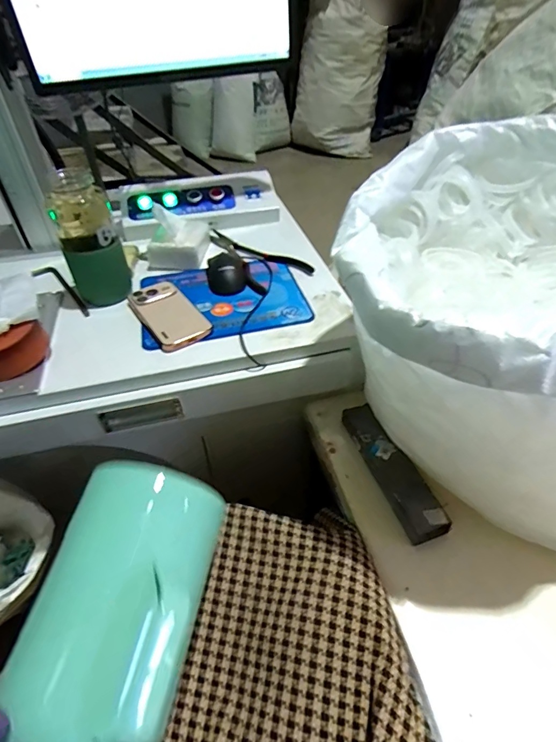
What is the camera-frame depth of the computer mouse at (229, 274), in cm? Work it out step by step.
Edge pixels: (227, 252), (227, 296)
Physical size across the line of sight ≈ 7.6 cm
Size in the image = 296 − 252 = 44 px
Focal length ≈ 420 px
Depth = focal length × physical size ÷ size in the image = 420 × 7.6 ÷ 44 = 72.5 cm
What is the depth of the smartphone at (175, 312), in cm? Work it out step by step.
Edge pixels: (146, 286), (192, 344)
Physical size across the line of sight ≈ 11.2 cm
Size in the image = √((192 − 146)² + (344 − 286)²) = 74 px
Depth = focal length × physical size ÷ size in the image = 420 × 11.2 ÷ 74 = 63.6 cm
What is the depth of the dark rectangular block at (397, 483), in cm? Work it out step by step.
Edge pixels: (358, 406), (434, 538)
Physical size across the line of sight ≈ 20.2 cm
Size in the image = √((434 − 358)² + (538 − 406)²) = 152 px
Depth = focal length × physical size ÷ size in the image = 420 × 20.2 ÷ 152 = 55.8 cm
